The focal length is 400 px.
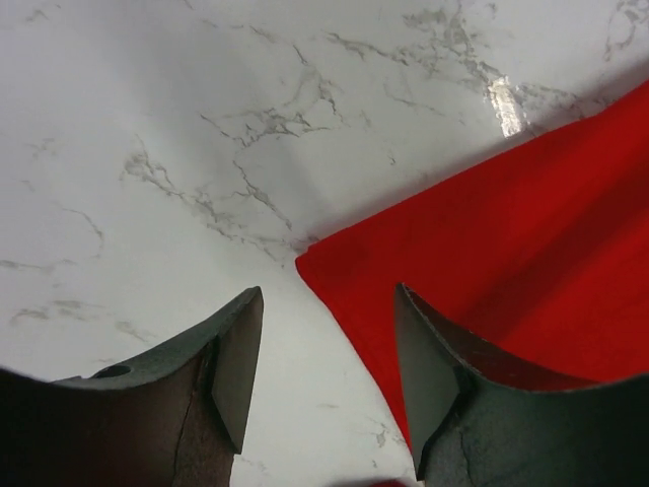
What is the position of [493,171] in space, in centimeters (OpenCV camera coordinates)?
(6.8, -3.1, 16.6)

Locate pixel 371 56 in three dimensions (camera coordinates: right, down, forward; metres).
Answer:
(0.016, -0.072, 0.150)

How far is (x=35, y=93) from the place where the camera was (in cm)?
15.5

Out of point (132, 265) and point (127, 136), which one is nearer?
point (127, 136)

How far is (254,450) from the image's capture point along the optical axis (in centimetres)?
23.7

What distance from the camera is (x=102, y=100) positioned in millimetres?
157

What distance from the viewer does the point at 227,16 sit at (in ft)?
0.476

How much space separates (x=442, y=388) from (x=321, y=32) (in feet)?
0.424

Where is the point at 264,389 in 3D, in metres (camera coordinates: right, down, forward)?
(-0.036, 0.079, 0.217)

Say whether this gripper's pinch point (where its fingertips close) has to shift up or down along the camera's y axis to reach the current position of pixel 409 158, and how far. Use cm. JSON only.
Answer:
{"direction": "up", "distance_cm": 5.5}

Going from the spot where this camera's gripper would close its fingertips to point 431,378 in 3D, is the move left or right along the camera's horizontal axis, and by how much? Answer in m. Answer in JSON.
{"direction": "right", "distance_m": 0.025}

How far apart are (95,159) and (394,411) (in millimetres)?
195

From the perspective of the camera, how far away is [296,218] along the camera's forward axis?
17.7cm

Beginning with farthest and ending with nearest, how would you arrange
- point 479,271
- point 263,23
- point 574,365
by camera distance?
point 574,365 > point 479,271 > point 263,23

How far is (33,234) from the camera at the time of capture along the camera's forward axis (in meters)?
0.180

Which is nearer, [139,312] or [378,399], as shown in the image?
[139,312]

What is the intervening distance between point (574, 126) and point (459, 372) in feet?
0.425

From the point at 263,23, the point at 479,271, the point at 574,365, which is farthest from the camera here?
the point at 574,365

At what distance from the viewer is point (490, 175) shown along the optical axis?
0.546ft

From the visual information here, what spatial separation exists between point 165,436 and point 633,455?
2.43 inches

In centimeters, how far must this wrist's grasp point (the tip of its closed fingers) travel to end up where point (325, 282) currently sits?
3.9

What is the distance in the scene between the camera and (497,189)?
16.8cm

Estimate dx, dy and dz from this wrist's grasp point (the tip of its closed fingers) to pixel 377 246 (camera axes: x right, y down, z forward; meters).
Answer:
(0.023, -0.018, 0.031)

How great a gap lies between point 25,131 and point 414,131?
0.159 meters

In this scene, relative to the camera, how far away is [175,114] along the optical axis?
0.159 meters

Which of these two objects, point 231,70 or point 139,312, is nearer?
point 231,70

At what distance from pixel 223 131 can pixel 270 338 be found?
10.4 cm
